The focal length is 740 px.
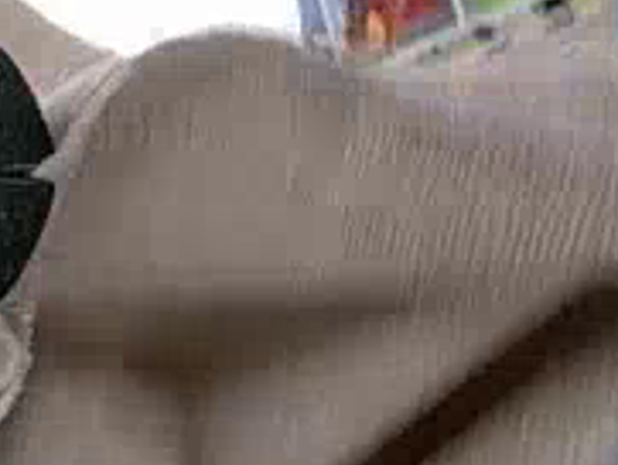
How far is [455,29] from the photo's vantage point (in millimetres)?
1414

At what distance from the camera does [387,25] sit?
5.197ft

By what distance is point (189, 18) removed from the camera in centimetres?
46.3

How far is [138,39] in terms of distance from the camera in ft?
1.384

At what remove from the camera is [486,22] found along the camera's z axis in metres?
1.398

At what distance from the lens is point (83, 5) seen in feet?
1.295

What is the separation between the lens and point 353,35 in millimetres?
1599

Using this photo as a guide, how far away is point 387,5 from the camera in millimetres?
1580
